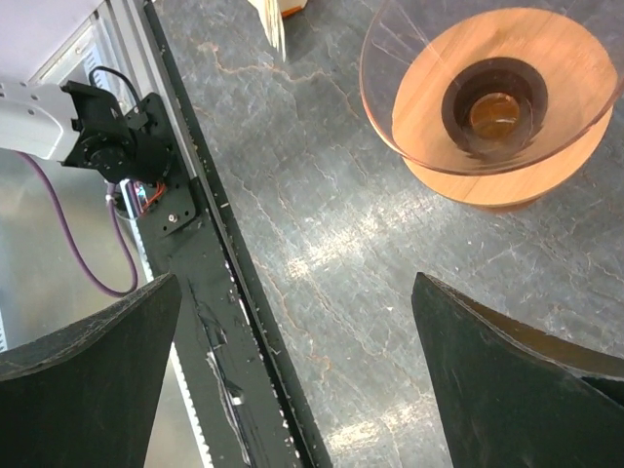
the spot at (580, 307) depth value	13.5 in
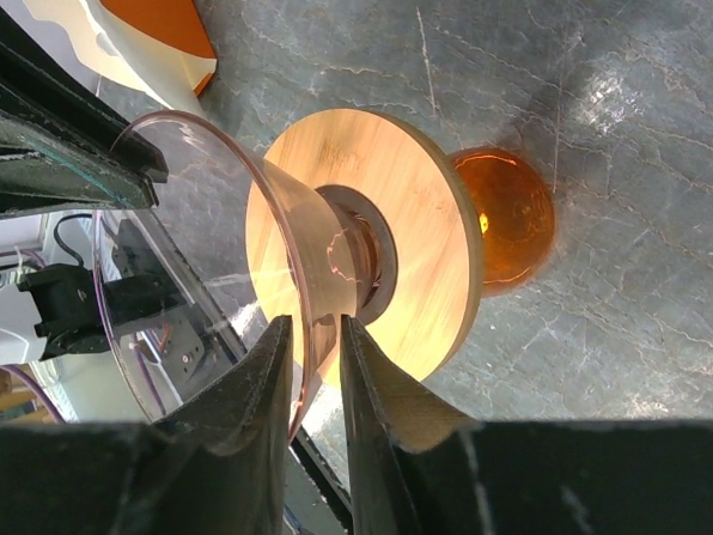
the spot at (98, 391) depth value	30.5 in
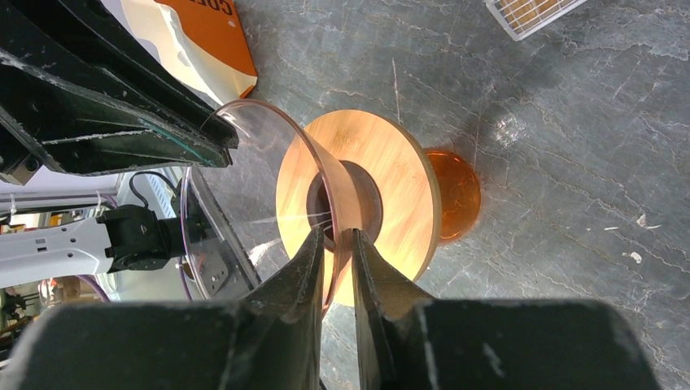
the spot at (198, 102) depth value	6.8 in
